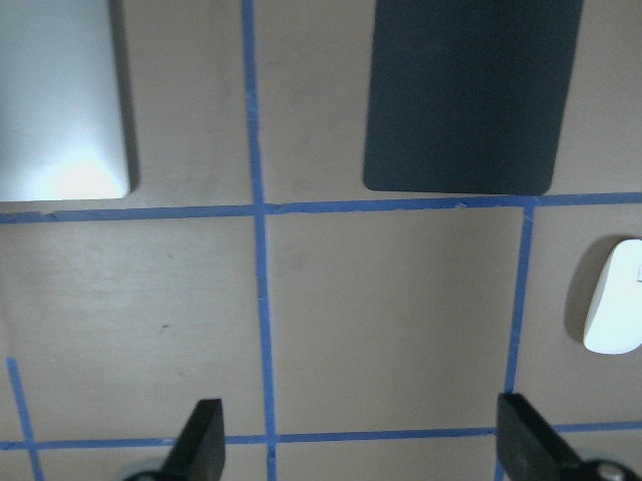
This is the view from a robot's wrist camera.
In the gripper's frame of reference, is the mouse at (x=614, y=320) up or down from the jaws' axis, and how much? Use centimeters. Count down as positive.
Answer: 4.1
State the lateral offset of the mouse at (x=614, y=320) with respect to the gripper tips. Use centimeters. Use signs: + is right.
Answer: 25.8
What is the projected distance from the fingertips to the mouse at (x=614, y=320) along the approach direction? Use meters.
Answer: 0.267
